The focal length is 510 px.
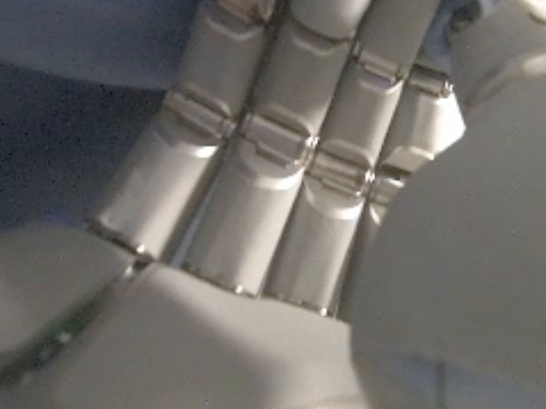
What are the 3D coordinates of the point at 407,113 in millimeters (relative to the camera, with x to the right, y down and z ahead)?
(31, -19, 111)

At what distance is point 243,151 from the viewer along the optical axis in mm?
106

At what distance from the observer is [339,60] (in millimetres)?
104

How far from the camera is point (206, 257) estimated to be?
0.322 feet

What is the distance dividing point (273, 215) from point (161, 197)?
0.022m

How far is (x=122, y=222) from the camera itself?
0.092 metres

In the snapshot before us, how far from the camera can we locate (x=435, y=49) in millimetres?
108

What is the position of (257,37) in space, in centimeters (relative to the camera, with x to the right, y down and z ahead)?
(-0.3, -3.1, 10.2)

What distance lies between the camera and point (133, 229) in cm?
9.2

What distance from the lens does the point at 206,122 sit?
0.338 feet

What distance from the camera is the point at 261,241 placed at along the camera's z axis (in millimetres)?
101

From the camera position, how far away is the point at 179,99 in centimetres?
10.4

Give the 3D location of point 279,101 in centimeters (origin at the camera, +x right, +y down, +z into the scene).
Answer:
(0.2, -2.0, 10.4)
